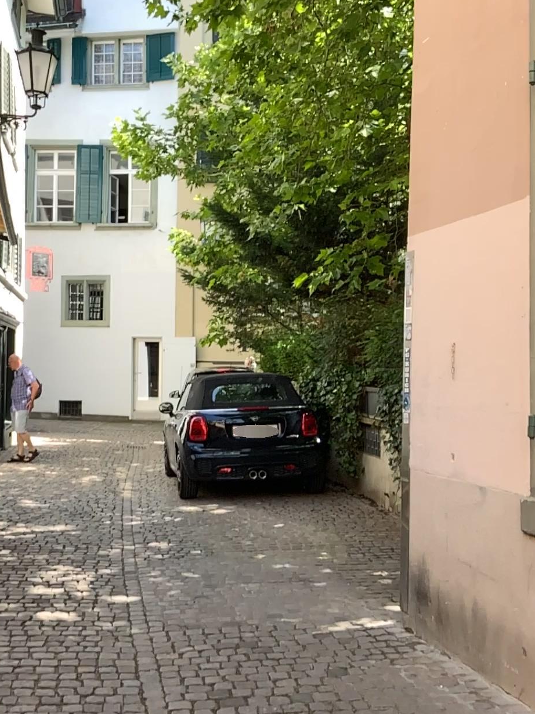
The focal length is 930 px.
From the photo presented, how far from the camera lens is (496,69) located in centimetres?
432

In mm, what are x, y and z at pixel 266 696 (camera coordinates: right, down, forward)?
(-6, 1477, 4050)

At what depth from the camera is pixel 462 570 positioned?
4587 mm

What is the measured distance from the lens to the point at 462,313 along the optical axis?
4.66 metres

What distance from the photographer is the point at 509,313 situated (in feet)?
13.7

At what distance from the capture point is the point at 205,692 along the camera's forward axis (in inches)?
161

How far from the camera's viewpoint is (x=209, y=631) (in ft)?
16.3

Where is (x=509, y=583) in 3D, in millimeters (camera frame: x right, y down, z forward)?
(1067, 998, 4134)

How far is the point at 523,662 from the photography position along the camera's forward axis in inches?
157

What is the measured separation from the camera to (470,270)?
179 inches

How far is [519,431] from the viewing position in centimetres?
409

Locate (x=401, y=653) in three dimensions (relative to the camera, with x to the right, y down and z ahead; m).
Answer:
(0.66, 1.47, 4.64)
